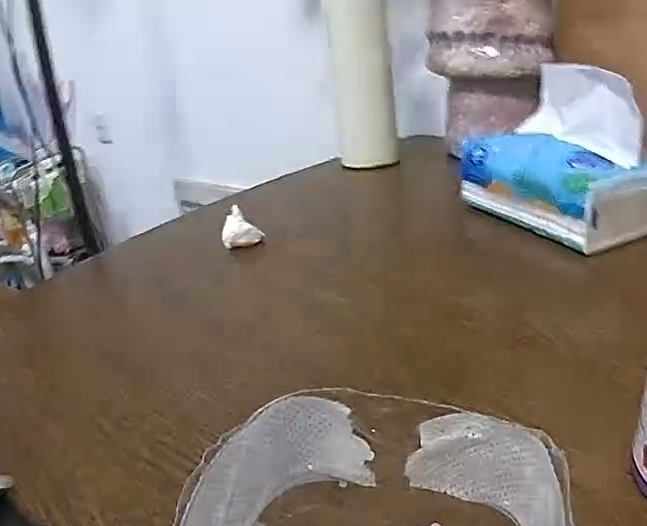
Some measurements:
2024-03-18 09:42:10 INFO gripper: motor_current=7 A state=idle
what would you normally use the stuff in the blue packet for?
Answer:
wiping your hands or face
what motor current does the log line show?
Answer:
the log line shows a motor current of 7 A.
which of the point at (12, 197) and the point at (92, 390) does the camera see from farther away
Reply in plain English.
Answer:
Measured from the camera, the farther of the point at (12, 197) and the point at (92, 390) is the point at (12, 197).
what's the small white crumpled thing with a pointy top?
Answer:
it looks like a scrunched-up bit of tissue, though it could be a garlic bulb.
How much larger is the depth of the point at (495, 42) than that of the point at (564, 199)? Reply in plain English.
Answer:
Compared with the point at (564, 199), the point at (495, 42) is farther from the lens by 16.1cm.
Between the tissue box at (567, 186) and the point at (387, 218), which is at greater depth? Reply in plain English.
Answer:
Of the tissue box at (567, 186) and the point at (387, 218), the camera is farther from the point at (387, 218).
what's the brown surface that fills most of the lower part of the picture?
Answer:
a wooden table top
